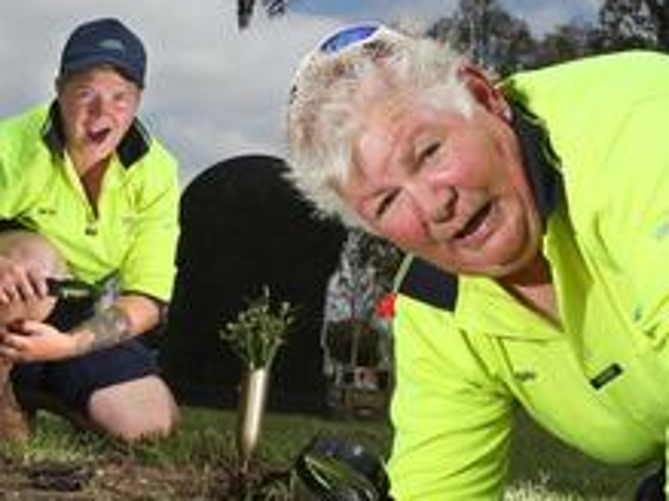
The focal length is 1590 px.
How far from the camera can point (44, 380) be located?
6.47 m

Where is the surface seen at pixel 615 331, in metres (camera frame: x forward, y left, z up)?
(2.52, -0.45, -0.13)

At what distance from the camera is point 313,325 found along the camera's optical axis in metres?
12.3

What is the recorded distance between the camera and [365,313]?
12.3 m

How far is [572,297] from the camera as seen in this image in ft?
8.34

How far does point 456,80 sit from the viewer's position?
2.37 metres

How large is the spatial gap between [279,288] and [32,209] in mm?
6002

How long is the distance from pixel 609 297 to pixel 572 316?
0.10 metres

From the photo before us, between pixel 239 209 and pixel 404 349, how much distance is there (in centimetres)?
924

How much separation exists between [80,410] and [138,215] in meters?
0.85

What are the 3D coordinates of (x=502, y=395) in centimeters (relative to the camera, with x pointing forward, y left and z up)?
(292, -31, -27)

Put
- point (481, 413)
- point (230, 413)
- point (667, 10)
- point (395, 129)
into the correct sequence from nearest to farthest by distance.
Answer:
point (395, 129)
point (481, 413)
point (230, 413)
point (667, 10)

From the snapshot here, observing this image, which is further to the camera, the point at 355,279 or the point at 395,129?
the point at 355,279

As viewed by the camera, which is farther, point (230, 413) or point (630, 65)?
point (230, 413)

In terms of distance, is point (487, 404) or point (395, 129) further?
point (487, 404)

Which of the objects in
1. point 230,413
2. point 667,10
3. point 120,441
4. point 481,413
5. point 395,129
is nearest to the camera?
point 395,129

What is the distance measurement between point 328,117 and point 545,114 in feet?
1.14

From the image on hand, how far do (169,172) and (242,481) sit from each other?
1.57 metres

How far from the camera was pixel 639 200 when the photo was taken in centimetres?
226

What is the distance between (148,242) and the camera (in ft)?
20.6

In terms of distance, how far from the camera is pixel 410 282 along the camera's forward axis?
292cm

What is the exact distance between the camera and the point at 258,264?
12140 mm

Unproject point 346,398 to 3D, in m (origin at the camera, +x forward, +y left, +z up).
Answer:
(13.23, -0.10, -1.23)
